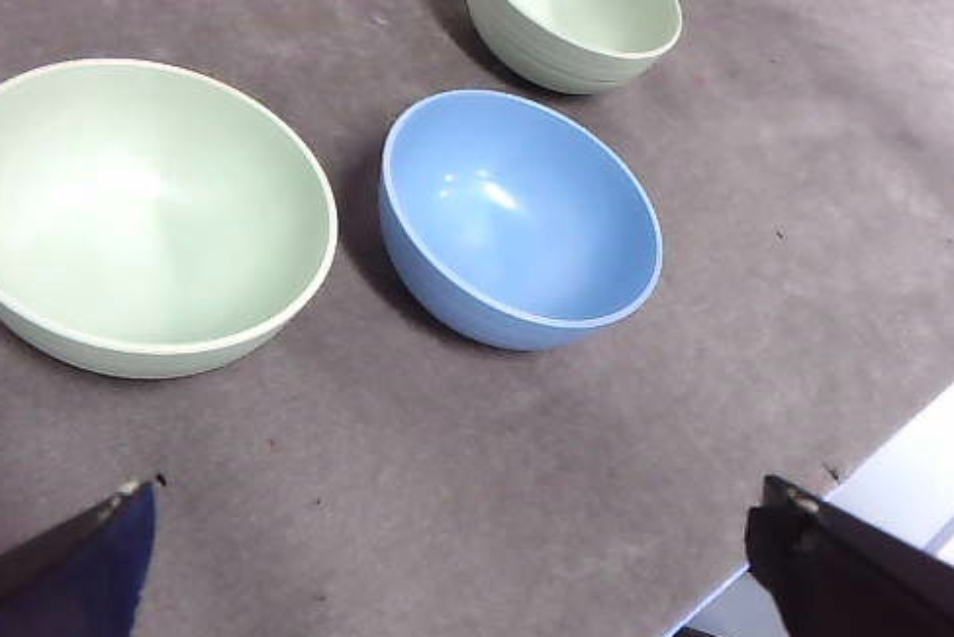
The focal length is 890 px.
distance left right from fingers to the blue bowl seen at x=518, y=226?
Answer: Probably 3.1 centimetres to the right.
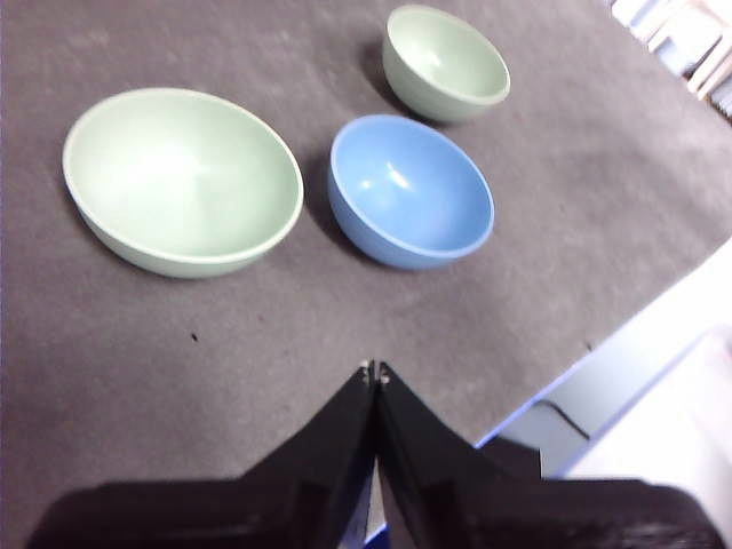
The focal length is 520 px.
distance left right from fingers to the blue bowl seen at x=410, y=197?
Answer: Probably 3.1 centimetres to the right.
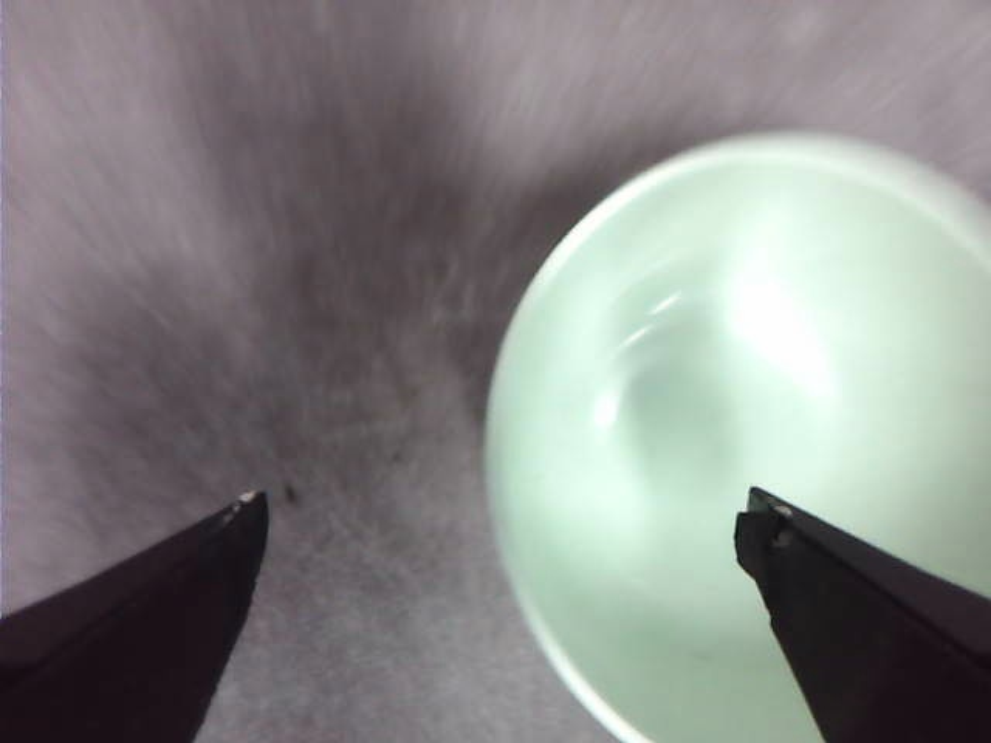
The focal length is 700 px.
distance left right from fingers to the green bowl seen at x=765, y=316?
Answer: Probably 7.4 centimetres to the right.
